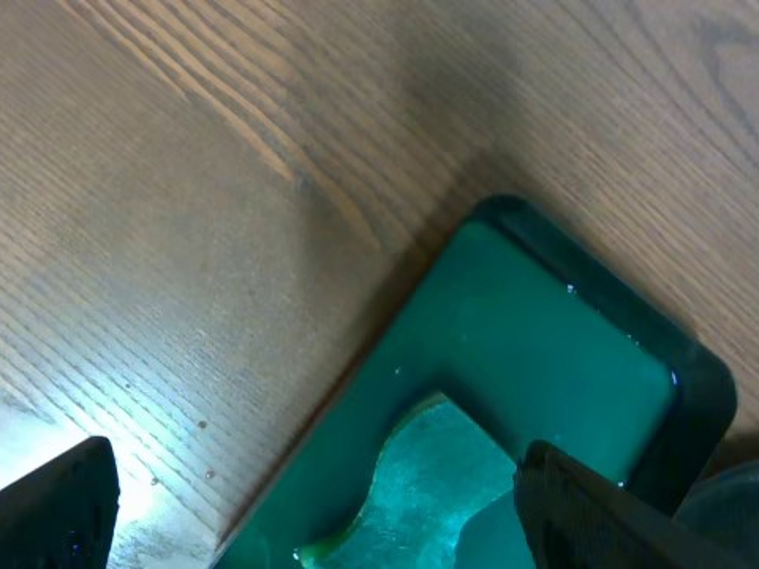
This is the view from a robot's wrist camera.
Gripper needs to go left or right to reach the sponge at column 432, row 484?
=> Right
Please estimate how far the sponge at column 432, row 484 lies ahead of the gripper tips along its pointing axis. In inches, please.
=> Approximately 4.8 inches
